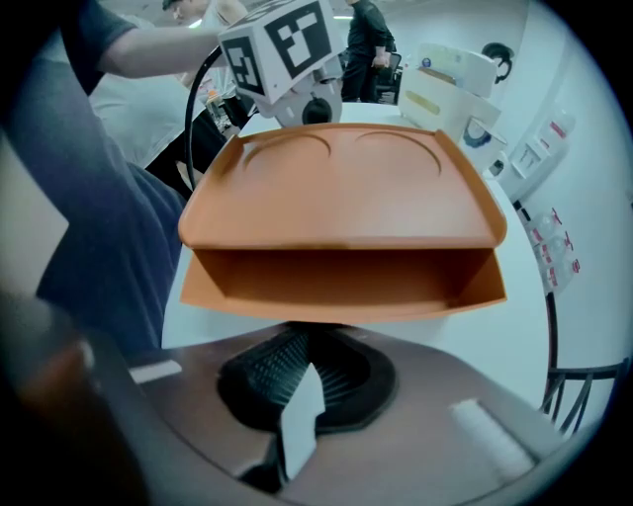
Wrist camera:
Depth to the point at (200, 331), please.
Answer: 13.7 centimeters
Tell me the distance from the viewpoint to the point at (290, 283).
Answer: 14.1 centimeters
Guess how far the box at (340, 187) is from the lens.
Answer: 9.7 centimeters
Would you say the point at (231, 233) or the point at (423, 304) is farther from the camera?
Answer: the point at (423, 304)
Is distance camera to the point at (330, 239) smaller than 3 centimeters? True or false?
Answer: false
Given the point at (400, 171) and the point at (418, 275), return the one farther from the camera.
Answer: the point at (418, 275)
